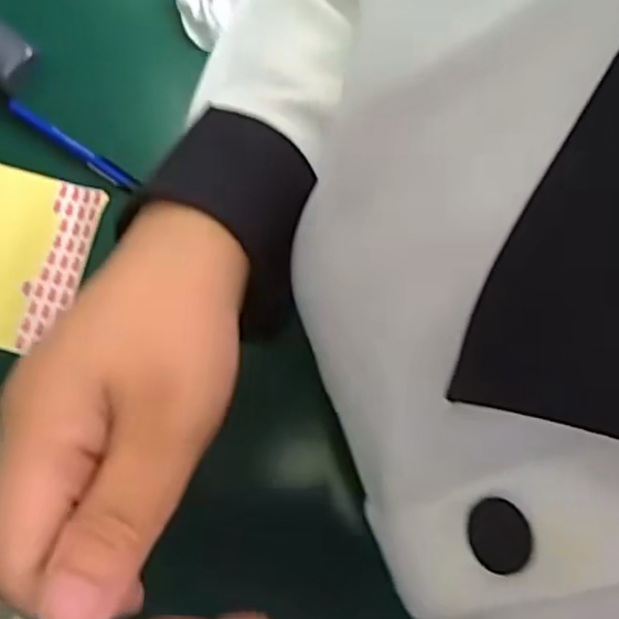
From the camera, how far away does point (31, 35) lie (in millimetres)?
673

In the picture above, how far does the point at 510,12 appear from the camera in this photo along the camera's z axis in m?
0.160

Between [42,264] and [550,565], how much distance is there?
15.58 inches

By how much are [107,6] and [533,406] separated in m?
0.645

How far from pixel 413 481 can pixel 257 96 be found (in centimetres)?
13.8

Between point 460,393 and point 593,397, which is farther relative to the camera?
point 460,393

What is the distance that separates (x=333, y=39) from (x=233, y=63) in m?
0.039

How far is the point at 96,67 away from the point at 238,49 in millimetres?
506

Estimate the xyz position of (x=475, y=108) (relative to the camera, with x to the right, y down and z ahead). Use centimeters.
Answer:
(4.1, -5.0, 17.1)

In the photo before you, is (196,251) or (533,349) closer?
(533,349)

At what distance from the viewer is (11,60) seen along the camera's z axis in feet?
1.600

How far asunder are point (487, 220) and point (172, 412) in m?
0.094

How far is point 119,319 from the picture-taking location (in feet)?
0.609

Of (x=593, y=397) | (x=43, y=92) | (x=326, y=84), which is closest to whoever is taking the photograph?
(x=593, y=397)

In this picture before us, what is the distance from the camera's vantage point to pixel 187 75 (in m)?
0.735

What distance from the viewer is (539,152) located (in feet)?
0.538

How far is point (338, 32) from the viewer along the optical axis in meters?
0.260

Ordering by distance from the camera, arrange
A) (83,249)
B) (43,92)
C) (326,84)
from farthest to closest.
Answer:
(43,92) > (83,249) > (326,84)

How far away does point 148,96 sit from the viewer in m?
0.735

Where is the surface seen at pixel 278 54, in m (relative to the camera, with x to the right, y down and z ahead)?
(-0.012, -0.098, 0.259)

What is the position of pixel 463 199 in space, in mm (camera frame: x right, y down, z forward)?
(39, -28, 176)

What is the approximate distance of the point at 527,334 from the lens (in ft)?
0.568

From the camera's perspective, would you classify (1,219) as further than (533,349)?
Yes
